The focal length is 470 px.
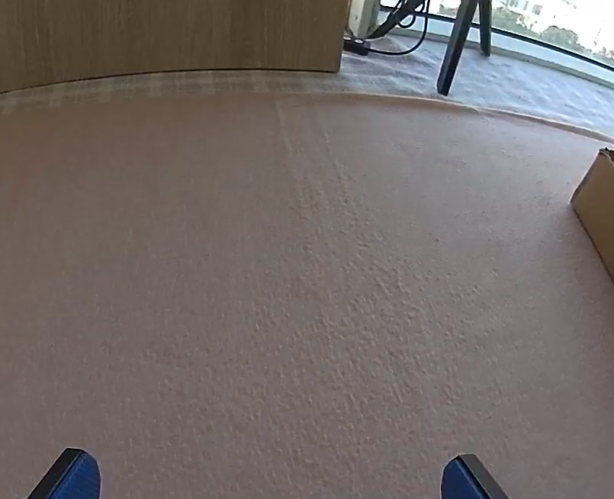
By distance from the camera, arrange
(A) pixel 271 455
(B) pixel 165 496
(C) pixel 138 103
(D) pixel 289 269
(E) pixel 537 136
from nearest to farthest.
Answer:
(B) pixel 165 496
(A) pixel 271 455
(D) pixel 289 269
(C) pixel 138 103
(E) pixel 537 136

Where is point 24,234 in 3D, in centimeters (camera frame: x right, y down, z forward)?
(-18.3, -1.6, 26.7)

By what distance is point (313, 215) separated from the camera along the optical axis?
0.310 metres

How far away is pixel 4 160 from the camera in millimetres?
313

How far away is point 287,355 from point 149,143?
8.03 inches

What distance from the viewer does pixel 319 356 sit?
0.791 feet

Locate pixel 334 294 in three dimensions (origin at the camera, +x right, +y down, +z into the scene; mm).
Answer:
(16, 26, 269)

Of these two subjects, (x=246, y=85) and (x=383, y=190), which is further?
(x=246, y=85)

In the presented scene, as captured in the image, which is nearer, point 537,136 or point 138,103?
point 138,103

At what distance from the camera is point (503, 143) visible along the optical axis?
424 mm

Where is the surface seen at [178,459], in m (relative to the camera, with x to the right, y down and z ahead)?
(-0.059, 0.095, 0.193)

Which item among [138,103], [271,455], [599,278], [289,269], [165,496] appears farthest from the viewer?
[138,103]

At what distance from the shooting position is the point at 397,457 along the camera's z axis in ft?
0.689

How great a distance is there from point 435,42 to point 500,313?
44.1 cm

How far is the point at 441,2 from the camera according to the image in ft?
1.891

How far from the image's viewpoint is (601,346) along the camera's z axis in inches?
10.93

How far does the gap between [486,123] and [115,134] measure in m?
0.345

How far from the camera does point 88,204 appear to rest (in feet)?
0.954

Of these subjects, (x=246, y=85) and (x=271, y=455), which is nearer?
(x=271, y=455)

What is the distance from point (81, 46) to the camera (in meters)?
0.381

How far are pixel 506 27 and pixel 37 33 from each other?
0.624m

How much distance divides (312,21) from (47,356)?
0.373m

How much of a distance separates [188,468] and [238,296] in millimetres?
100
